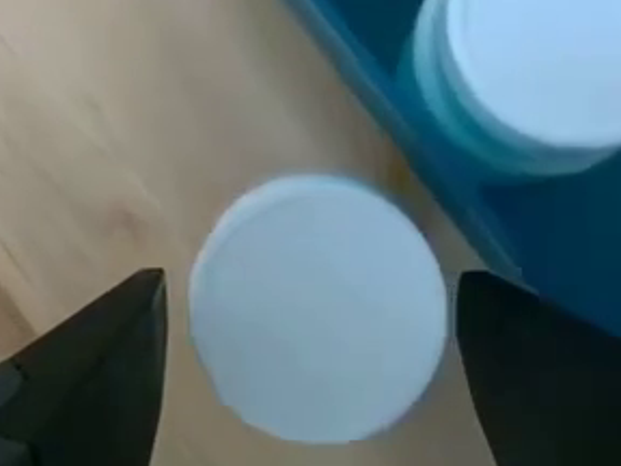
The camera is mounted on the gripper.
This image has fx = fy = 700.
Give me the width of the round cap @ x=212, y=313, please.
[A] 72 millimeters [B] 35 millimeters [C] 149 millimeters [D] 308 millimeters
[B] 35 millimeters

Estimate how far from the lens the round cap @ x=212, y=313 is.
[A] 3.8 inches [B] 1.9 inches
[A] 3.8 inches

